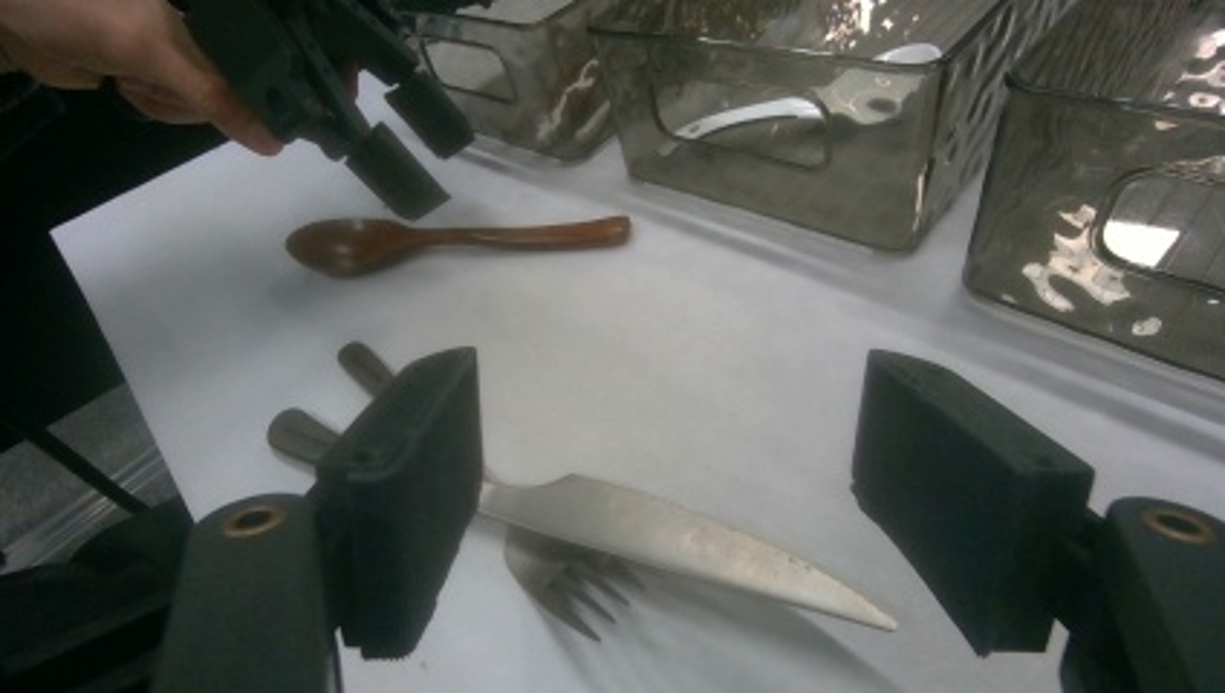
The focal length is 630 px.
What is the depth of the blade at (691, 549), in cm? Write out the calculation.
Real size ≈ 1.5 cm
Edges: (684, 573), (701, 518)
Size in pixels = √((701 − 684)² + (573 − 518)²) = 58 px
Distance from the camera = focal length × real size ÷ size in pixels = 630 × 1.5 ÷ 58 = 16.3 cm
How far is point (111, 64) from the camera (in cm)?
24.0
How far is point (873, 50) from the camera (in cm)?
35.7
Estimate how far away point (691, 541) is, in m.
0.17
